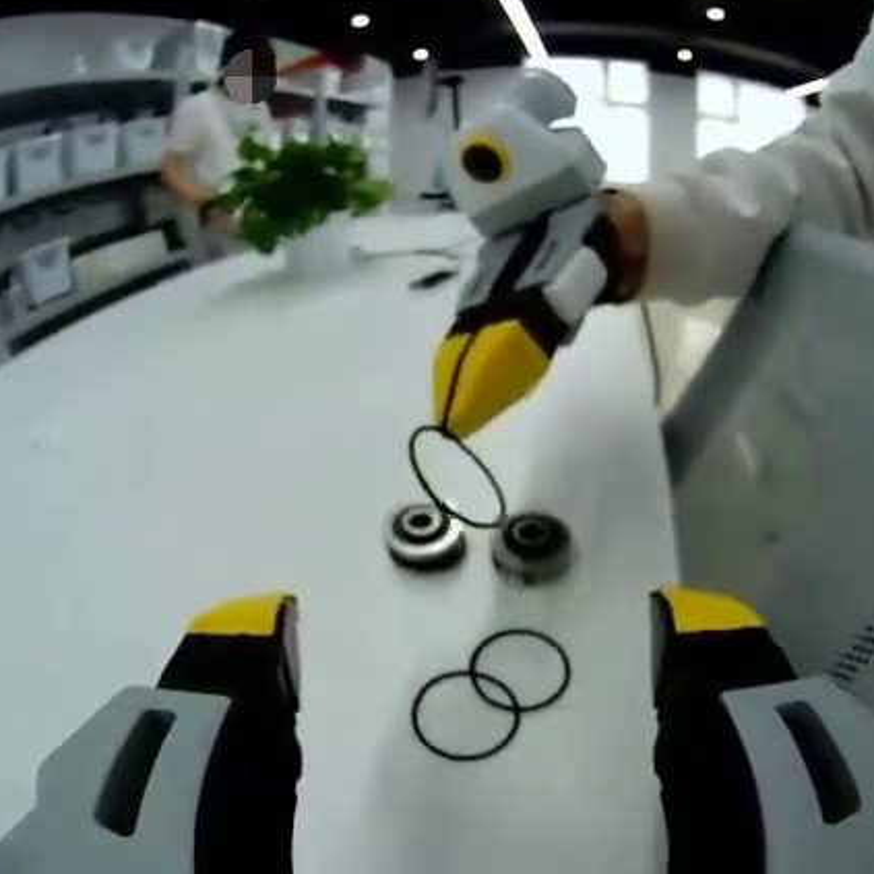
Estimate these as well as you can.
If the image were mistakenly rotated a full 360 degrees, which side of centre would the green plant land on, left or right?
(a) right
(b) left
(b)
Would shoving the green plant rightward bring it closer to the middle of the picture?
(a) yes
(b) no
(a)
